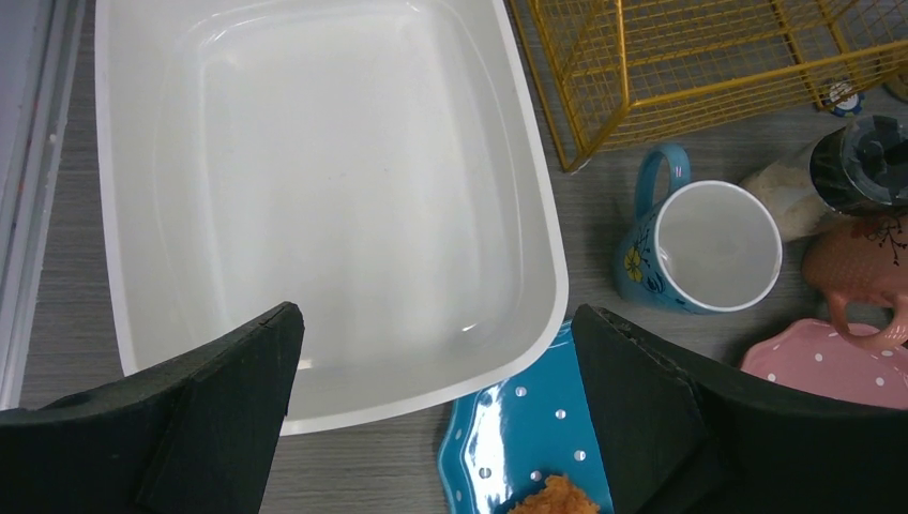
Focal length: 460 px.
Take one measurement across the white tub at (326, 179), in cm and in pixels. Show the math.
True span ≈ 27.8 cm
Edges: (104, 220), (552, 204)
Span in pixels = √((552 − 104)² + (220 − 204)²) = 448 px
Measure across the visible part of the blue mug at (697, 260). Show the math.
True span ≈ 8.5 cm
Edges: (683, 311), (721, 181)
Span in pixels = √((721 − 683)² + (311 − 181)²) = 135 px
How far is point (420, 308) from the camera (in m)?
0.360
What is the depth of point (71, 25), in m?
0.399
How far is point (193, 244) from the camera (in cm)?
34.8
